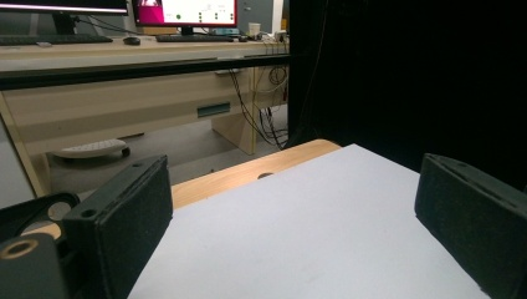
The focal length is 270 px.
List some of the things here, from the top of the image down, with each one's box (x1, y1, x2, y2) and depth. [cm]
1. black curtain: [290, 0, 527, 189]; 129.4 cm
2. white cup: [249, 22, 261, 40]; 188.4 cm
3. black keyboard: [0, 35, 113, 46]; 124.9 cm
4. black keyboard: [155, 35, 234, 42]; 146.7 cm
5. black computer mouse: [123, 36, 140, 46]; 129.1 cm
6. white office desk: [0, 36, 287, 197]; 112.3 cm
7. white office desk: [129, 146, 488, 299]; 41.4 cm

